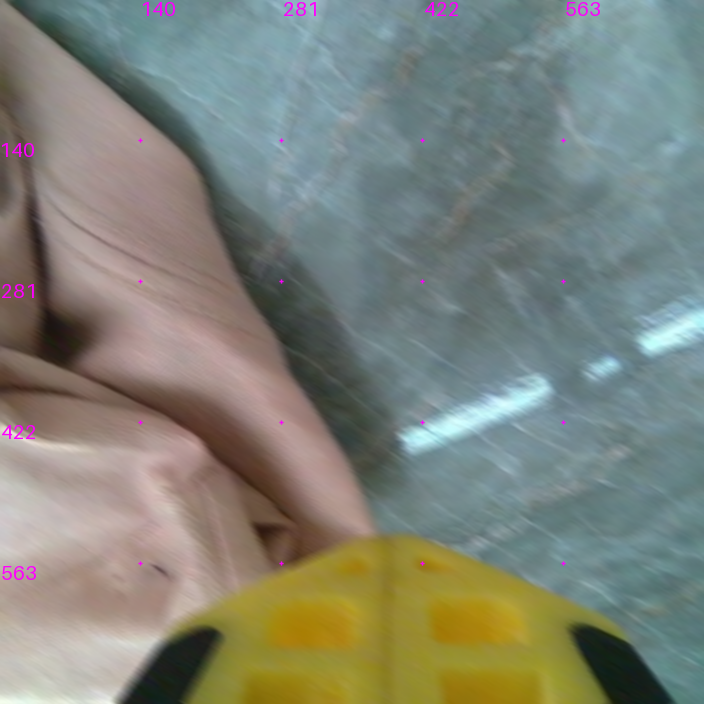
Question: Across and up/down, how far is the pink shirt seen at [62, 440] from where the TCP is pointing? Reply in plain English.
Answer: 0.058 meters left and 0.014 meters up to line up with the pink shirt seen at [62, 440].

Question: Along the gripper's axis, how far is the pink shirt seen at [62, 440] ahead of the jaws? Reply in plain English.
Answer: Close to 0.014 meters.

